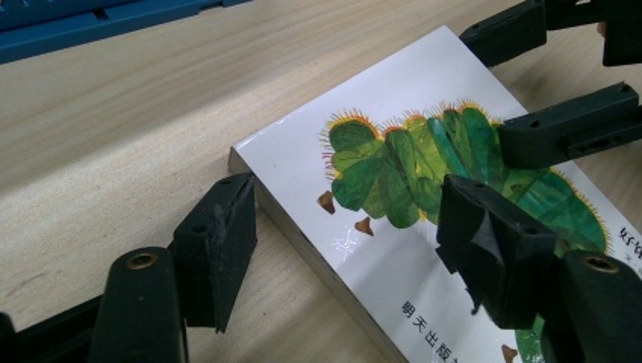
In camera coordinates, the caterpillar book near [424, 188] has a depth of eleven centimetres.
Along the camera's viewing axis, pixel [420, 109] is thirteen centimetres out.
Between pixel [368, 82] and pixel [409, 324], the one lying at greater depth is pixel [368, 82].
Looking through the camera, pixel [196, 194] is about eleven centimetres away.
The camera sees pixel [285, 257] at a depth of eleven centimetres.
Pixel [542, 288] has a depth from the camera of six centimetres.
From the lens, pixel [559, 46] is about twenty-three centimetres away.
